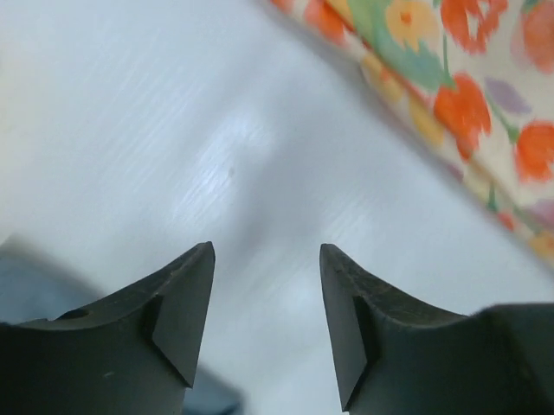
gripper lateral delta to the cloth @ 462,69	102mm to the right
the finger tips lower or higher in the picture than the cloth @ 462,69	lower
